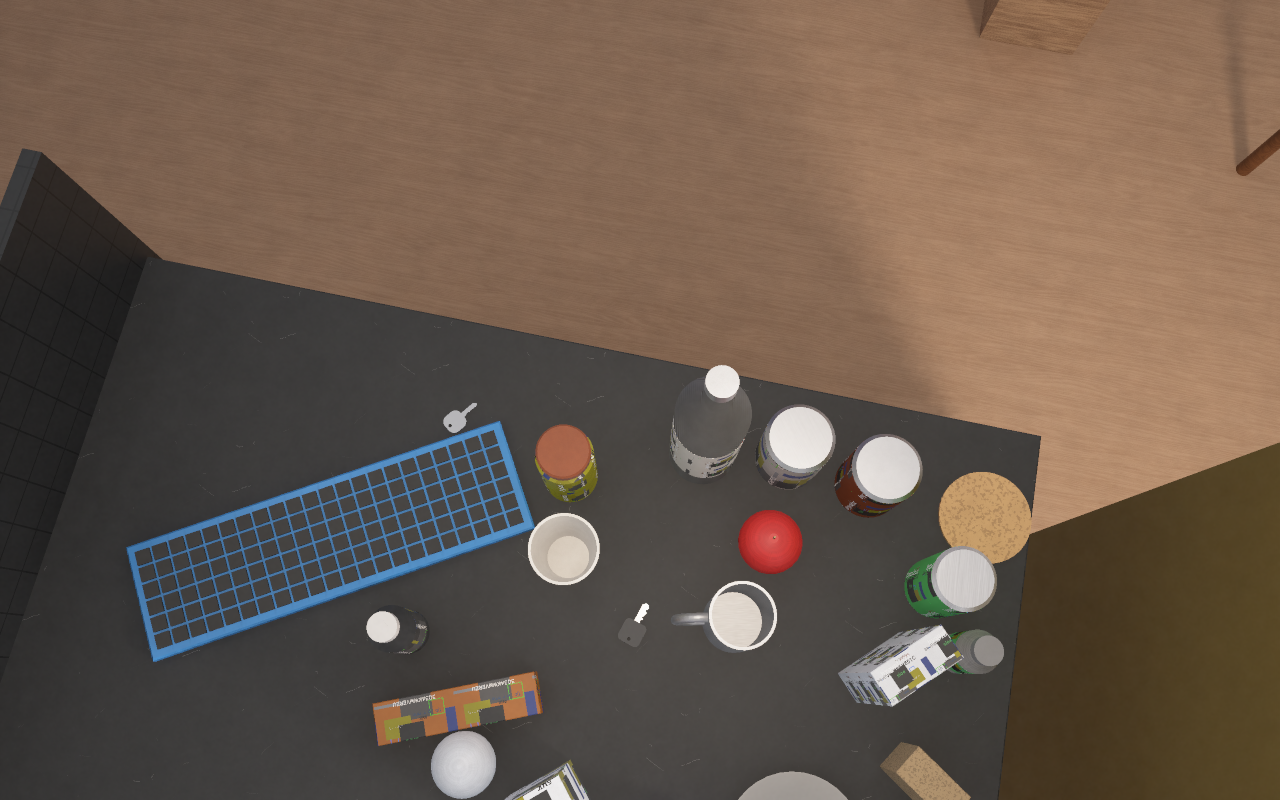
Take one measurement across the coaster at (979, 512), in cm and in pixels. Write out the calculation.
Actual span ≈ 10.4 cm
Edge pixels: (941, 498), (1029, 532)
Span in pixels = sqrt((1029 - 941)^2 + (532 - 498)^2) = 94 px
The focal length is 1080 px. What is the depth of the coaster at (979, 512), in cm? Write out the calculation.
Distance = focal length * actual span / span in pixels = 1080 * 10.4 / 94 = 119.5 cm
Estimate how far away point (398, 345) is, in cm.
126.9
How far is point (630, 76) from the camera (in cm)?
220.8
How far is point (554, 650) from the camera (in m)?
1.18
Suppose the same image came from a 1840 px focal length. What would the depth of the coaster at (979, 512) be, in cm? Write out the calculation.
Distance = focal length * actual span / span in pixels = 1840 * 10.4 / 94 = 203.6 cm
